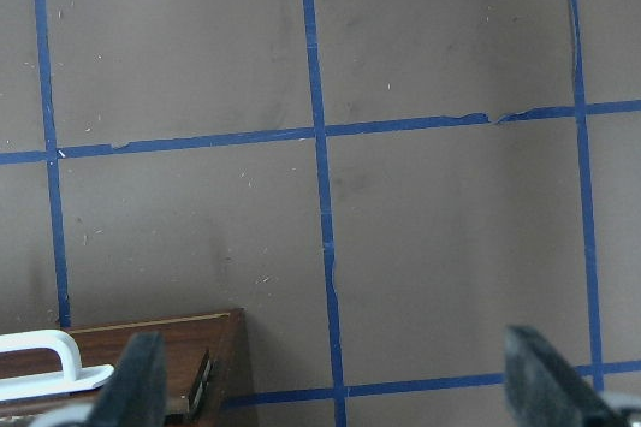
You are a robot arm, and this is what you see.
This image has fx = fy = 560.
What's the distance between the gripper's fingertips and the white handle near (73,379)?
Answer:
288 millimeters.
